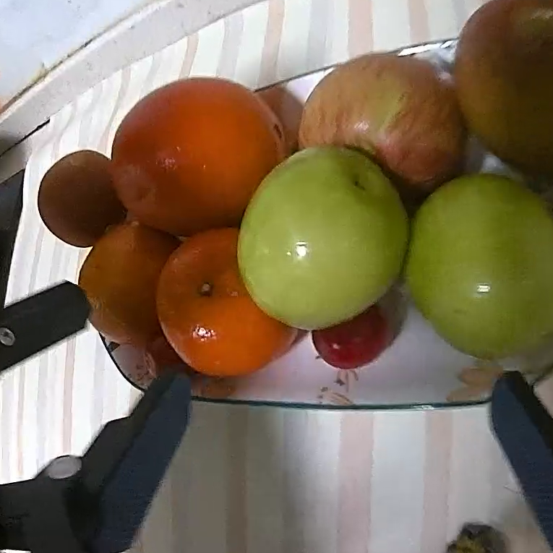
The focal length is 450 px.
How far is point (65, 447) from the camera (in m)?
0.261
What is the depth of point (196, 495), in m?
0.207
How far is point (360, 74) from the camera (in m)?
0.150
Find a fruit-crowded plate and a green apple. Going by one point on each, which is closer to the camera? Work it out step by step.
Fruit-crowded plate: at (419, 370), depth ≈ 16.5 cm
Green apple: at (323, 243), depth ≈ 12.6 cm
Depths: 12.6 < 16.5
Answer: green apple
